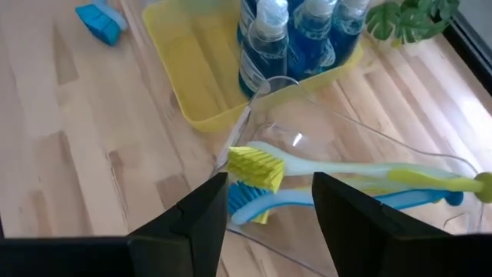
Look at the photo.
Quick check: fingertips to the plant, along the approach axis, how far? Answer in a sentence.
Projected onto the approach axis, the distance from the fingertips to the plant comes to 29.9 cm.
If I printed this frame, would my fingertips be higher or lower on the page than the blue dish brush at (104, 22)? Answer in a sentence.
In the frame, the fingertips appear lower than the blue dish brush at (104, 22).
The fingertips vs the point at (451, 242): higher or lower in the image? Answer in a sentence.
The fingertips are higher in the image.
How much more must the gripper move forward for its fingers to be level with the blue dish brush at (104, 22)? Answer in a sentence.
Projected onto the approach axis, the distance from the fingertips to the blue dish brush at (104, 22) comes to 30.3 cm.
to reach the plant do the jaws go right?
yes
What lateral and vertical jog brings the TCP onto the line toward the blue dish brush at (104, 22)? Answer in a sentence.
In the plane normal to the approach direction, the tool must move to align with the blue dish brush at (104, 22) by 22.6 cm left and 8.8 cm up.
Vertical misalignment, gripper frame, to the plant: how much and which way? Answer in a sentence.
The up/down move of the end effector in its own frame that lines it up with the plant is 9.1 cm up.
